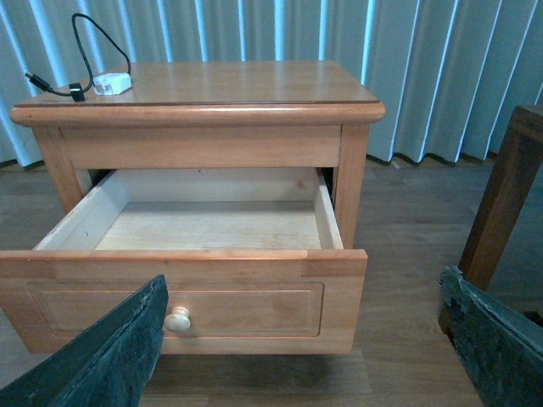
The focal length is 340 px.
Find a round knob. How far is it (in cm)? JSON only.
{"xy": [178, 322], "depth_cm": 32.8}
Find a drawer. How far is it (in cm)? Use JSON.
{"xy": [242, 241], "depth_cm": 50.5}
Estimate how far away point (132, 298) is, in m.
0.088
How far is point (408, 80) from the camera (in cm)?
130.8
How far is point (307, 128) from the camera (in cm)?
44.0
